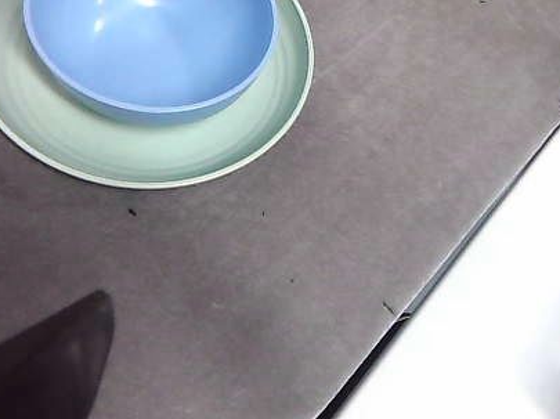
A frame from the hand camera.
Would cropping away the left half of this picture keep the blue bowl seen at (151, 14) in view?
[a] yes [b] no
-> b
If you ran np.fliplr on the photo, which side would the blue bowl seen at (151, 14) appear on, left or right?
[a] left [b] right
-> b
